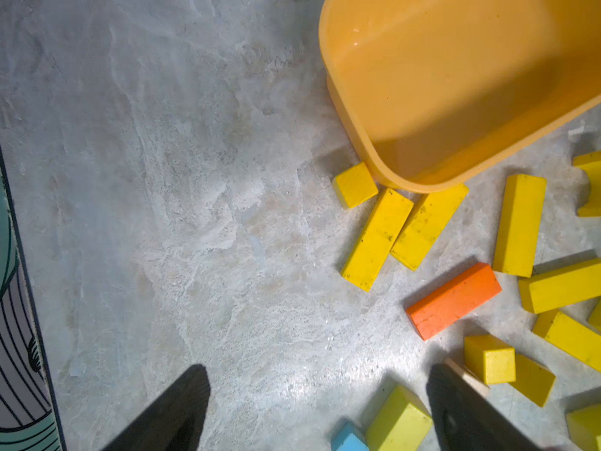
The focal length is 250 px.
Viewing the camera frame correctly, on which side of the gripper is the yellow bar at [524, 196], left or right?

right

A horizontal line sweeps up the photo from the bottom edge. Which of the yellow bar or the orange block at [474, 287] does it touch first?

the orange block

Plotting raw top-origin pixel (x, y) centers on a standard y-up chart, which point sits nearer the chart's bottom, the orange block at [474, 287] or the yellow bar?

the yellow bar

